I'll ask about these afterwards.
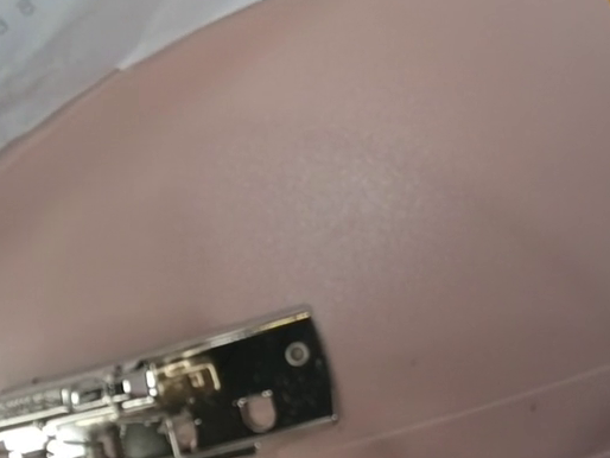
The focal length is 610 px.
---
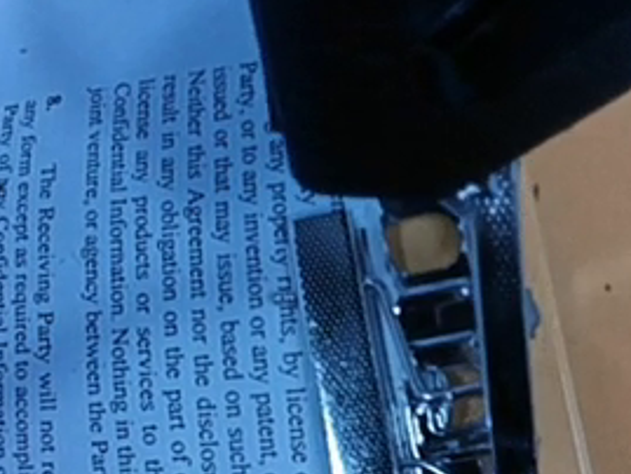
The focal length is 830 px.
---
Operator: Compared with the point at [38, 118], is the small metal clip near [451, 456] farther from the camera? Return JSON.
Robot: {"value": false}
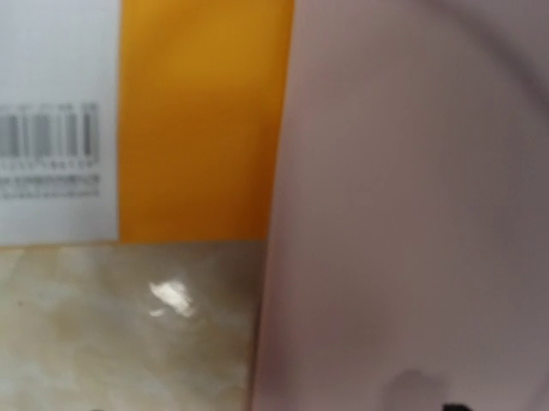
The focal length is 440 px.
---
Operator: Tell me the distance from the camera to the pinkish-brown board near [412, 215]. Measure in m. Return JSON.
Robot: {"value_m": 0.114}
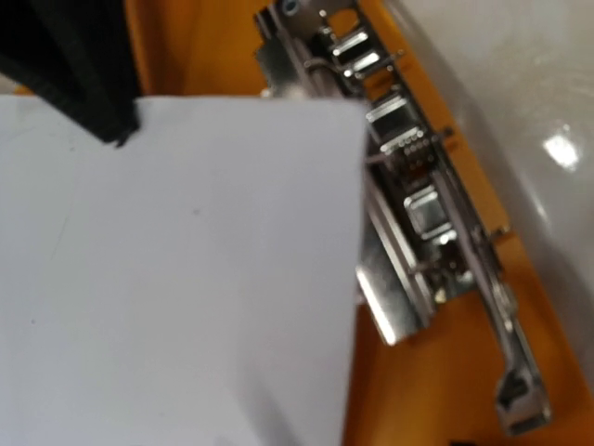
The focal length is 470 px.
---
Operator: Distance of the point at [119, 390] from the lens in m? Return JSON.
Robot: {"value_m": 0.138}
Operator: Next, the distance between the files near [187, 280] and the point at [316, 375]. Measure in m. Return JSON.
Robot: {"value_m": 0.046}
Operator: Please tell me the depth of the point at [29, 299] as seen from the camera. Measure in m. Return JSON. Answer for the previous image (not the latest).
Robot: {"value_m": 0.103}
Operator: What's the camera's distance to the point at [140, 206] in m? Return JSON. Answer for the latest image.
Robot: {"value_m": 0.136}
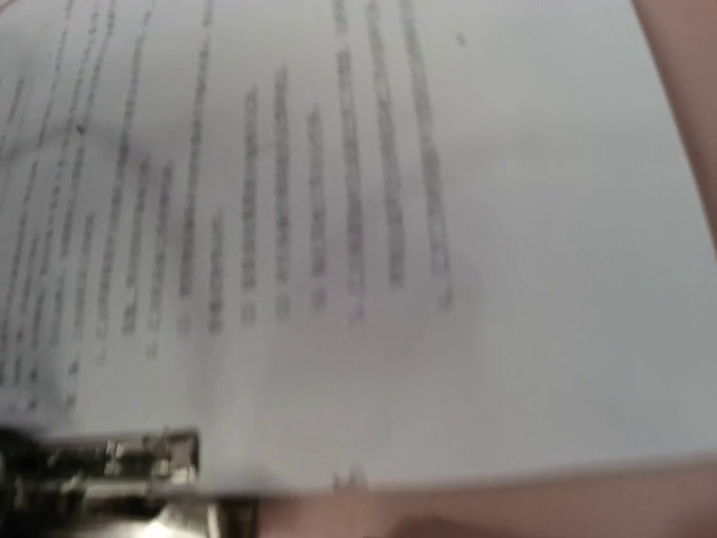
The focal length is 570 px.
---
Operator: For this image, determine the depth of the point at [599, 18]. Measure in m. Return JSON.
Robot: {"value_m": 0.107}
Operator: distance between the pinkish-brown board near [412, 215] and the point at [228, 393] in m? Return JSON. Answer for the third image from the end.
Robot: {"value_m": 0.074}
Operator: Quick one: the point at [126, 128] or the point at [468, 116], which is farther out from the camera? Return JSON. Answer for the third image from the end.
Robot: {"value": "point at [468, 116]"}
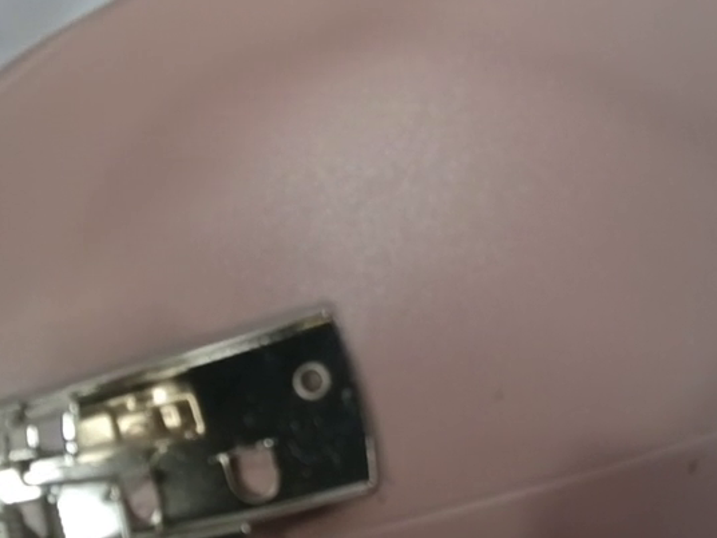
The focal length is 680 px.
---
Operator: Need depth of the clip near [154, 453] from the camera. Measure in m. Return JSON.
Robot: {"value_m": 0.110}
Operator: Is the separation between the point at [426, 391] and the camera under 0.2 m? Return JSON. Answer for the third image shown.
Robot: {"value": true}
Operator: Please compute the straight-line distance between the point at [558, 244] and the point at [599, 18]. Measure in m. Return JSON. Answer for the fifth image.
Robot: {"value_m": 0.051}
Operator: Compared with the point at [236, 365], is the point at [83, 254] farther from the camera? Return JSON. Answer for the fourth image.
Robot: {"value": true}
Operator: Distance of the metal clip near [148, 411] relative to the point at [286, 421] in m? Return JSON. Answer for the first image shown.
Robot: {"value_m": 0.034}
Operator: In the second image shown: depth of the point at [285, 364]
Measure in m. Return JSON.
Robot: {"value_m": 0.114}
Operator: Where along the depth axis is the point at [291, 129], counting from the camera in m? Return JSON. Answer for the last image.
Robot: {"value_m": 0.117}
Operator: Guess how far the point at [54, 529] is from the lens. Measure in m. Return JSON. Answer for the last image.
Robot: {"value_m": 0.109}
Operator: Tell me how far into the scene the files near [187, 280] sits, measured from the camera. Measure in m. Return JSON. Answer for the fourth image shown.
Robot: {"value_m": 0.125}
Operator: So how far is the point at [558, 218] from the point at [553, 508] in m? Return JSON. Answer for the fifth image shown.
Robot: {"value_m": 0.050}
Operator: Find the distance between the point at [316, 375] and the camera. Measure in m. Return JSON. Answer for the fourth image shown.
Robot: {"value_m": 0.099}
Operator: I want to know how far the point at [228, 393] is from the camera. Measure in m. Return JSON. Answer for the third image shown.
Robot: {"value_m": 0.123}
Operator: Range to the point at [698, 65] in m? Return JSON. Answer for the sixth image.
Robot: {"value_m": 0.103}
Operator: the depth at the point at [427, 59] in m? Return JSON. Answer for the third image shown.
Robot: {"value_m": 0.101}
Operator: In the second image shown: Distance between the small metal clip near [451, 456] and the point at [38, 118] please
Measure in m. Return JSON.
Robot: {"value_m": 0.085}
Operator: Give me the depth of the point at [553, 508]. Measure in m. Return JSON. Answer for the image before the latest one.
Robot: {"value_m": 0.083}
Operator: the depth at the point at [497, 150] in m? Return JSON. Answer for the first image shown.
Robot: {"value_m": 0.156}
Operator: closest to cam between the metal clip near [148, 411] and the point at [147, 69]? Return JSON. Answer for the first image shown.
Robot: {"value": "metal clip near [148, 411]"}
